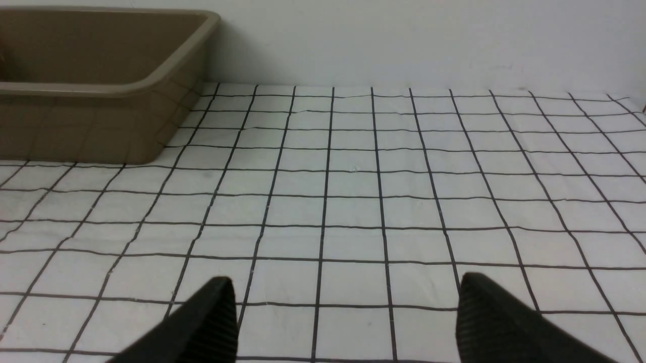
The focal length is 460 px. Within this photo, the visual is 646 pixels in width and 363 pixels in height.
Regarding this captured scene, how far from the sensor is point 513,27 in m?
0.52

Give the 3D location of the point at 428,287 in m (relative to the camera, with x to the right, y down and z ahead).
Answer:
(0.064, 0.065, 0.308)

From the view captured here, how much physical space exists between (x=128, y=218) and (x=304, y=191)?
145mm

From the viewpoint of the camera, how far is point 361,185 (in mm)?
405

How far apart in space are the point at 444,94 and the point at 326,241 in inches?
11.46

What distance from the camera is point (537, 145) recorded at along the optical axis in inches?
17.85

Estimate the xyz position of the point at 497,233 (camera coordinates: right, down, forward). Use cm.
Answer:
(12.6, 3.3, 35.1)

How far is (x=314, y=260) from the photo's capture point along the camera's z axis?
1.084 ft

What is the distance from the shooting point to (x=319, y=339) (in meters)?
0.28

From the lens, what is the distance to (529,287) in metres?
0.31

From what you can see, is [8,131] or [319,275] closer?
[319,275]

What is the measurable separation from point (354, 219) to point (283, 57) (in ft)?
0.92

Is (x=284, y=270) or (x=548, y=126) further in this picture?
(x=548, y=126)

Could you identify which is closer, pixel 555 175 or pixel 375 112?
pixel 555 175

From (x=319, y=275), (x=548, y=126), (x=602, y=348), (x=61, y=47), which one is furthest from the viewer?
(x=61, y=47)

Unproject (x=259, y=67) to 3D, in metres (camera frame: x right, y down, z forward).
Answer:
(-0.091, -0.153, 0.573)

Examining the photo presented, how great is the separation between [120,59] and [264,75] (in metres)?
0.17

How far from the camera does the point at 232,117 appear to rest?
516mm

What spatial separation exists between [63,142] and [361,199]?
0.927 ft

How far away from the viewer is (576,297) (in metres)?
0.30

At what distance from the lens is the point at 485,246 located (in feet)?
1.11

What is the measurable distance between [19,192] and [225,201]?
0.18m

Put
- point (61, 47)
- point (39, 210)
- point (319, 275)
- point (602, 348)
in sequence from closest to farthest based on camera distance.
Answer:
1. point (602, 348)
2. point (319, 275)
3. point (39, 210)
4. point (61, 47)
